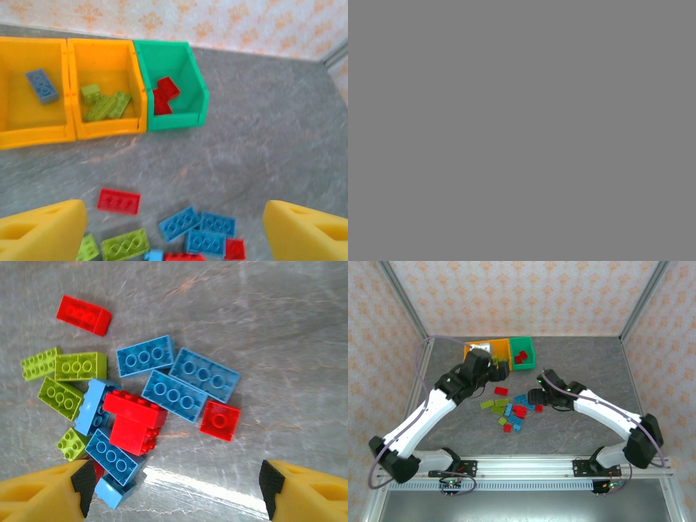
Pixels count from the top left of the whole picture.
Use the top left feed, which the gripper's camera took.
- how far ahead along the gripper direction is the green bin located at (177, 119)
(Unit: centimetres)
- 31.0 cm
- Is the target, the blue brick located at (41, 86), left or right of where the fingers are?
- Left
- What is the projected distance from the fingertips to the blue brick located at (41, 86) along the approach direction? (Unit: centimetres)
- 31.5 cm
